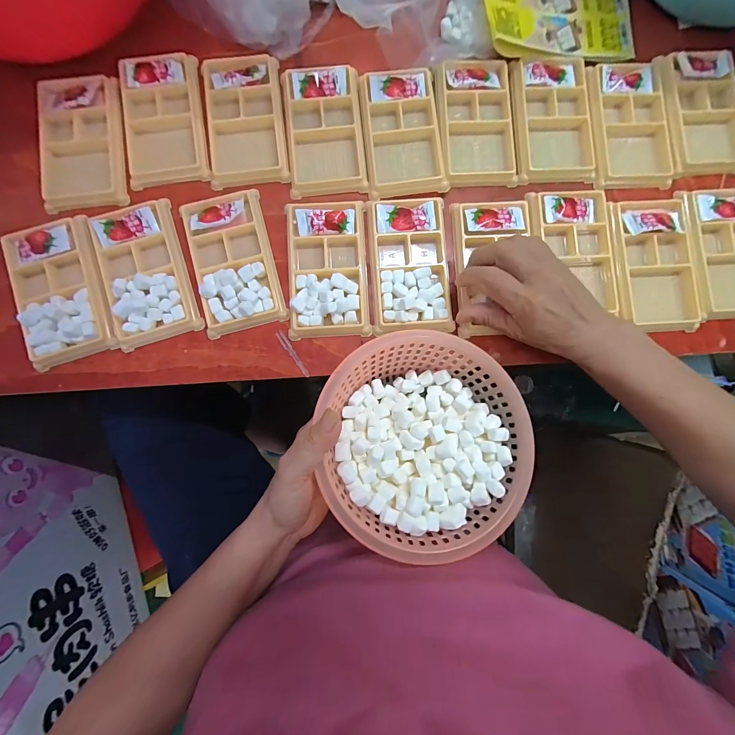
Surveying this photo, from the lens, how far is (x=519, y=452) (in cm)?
25.8

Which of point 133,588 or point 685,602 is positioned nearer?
point 685,602

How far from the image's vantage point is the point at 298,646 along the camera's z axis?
0.20m

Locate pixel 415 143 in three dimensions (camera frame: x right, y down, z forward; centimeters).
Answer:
(5.0, -23.4, 33.0)

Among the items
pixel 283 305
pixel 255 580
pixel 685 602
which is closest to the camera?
pixel 255 580

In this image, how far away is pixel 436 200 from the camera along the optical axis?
318 millimetres

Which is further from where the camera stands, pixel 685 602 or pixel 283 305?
pixel 685 602

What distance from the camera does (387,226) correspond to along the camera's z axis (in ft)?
1.04

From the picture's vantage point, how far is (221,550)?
0.24 m

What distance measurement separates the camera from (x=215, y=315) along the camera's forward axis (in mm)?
303

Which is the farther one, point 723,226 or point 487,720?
point 723,226

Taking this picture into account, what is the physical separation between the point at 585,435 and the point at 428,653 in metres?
0.56

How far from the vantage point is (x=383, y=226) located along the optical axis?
317 millimetres

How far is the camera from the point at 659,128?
330 mm

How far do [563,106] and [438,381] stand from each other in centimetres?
33.4

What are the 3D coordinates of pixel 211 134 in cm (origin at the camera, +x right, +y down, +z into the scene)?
(-15.8, -23.5, 31.9)

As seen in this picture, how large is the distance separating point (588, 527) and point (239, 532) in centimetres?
60.6

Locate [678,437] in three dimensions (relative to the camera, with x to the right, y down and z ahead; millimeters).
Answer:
(251, 57, 256)

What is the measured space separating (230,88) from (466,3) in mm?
263

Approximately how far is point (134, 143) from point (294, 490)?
0.37m

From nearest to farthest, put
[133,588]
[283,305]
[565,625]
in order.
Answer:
1. [565,625]
2. [283,305]
3. [133,588]

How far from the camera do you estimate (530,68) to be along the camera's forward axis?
0.33m

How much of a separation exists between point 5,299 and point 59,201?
108 millimetres
